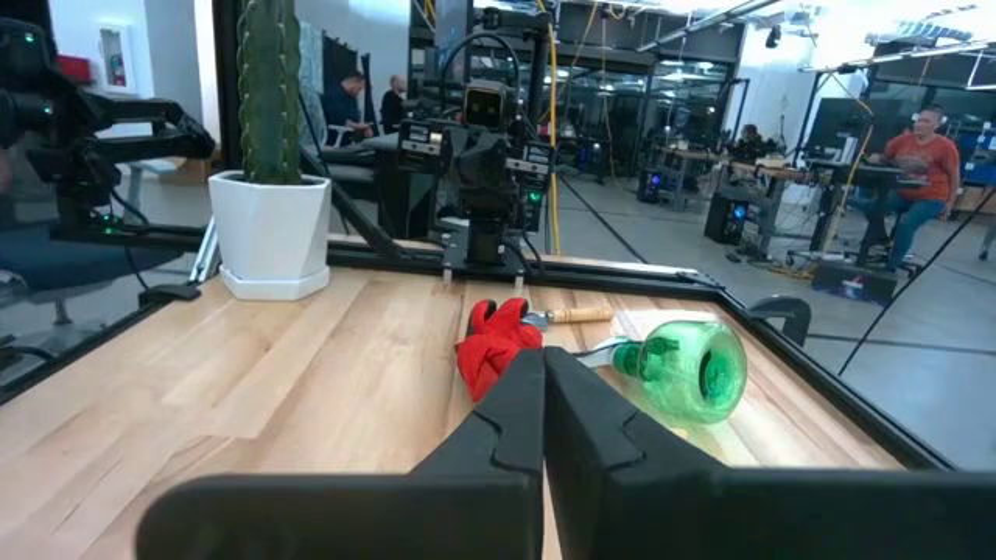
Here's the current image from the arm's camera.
> Any idea how wide the translucent green vessel at (687, 363) is? No need to be exact.
Around 84 mm
> Between the pale wooden tool handle at (596, 313) and the translucent green vessel at (687, 363), what's closest to the camera?
The translucent green vessel
> Tell me the actual length of the translucent green vessel at (687, 363). No need to be exact.
Around 121 mm
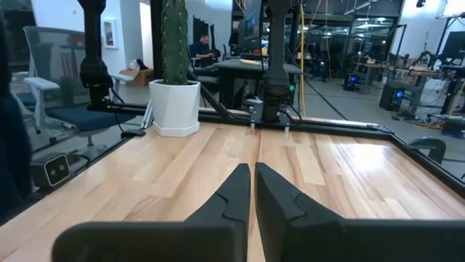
> Any idea how wide the white pot at (175, 98) is? No need to be exact.
Around 123 mm
